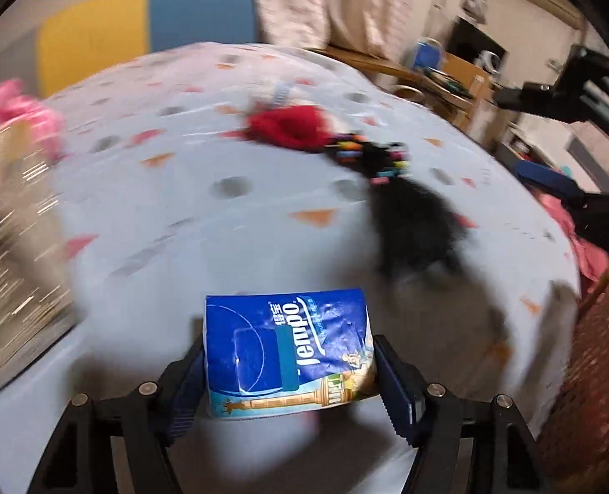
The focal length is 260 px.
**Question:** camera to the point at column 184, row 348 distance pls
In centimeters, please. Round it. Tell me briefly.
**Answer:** Estimated at 12 cm.

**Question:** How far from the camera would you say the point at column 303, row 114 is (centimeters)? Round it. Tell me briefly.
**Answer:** The depth is 24 cm.

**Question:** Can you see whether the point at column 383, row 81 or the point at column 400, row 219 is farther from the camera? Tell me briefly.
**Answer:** The point at column 383, row 81, it's more distant.

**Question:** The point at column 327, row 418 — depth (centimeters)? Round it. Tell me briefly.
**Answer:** It's 10 cm away.

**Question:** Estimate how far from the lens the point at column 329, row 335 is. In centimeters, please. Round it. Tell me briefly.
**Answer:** 10 cm, roughly.

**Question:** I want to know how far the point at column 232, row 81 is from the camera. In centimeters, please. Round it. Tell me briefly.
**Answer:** About 35 cm from the camera.

